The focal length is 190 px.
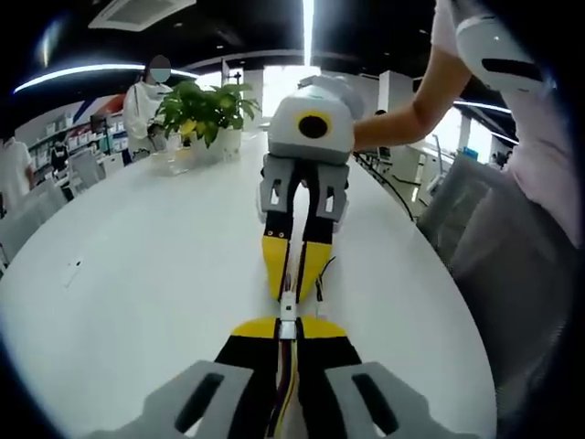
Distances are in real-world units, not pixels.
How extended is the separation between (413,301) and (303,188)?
0.324 m

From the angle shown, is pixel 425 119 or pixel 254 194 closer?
pixel 425 119

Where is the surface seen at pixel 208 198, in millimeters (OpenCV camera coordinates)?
(-171, -58, 371)

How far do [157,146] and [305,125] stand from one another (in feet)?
4.503

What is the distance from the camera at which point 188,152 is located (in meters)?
0.552

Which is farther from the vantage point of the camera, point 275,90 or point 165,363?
point 275,90

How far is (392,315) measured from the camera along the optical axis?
160mm

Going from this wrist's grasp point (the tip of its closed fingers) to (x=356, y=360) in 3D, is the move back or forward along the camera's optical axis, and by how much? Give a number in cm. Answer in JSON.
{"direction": "back", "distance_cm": 6.3}

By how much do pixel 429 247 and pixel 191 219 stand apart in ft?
1.326

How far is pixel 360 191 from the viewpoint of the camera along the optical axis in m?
0.437

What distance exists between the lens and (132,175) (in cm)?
58.8

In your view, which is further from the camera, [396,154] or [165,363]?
[396,154]

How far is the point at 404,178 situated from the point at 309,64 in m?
4.100

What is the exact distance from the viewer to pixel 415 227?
30.9 centimetres

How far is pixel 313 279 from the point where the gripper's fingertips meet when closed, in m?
0.029

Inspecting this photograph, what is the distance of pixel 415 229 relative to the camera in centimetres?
30.2

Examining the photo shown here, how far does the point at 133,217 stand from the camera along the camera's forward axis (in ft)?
0.987

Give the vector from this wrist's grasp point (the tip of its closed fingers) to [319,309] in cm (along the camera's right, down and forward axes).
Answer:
(2.9, 2.7, 4.3)

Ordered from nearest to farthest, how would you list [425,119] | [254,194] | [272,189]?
1. [272,189]
2. [425,119]
3. [254,194]

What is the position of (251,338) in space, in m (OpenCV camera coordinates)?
(-0.019, 0.053, 0.080)

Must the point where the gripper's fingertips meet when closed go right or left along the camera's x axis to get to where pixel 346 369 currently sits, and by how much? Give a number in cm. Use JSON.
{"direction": "right", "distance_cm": 2.3}

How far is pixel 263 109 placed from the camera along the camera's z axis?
15.696 feet

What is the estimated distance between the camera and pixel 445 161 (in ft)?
4.833

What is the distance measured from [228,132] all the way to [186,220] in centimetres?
42.3

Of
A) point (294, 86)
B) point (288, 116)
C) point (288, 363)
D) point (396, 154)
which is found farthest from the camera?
point (294, 86)

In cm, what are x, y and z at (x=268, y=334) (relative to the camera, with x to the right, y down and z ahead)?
(-1.2, 5.4, 8.6)

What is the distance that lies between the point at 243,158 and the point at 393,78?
5.215 m
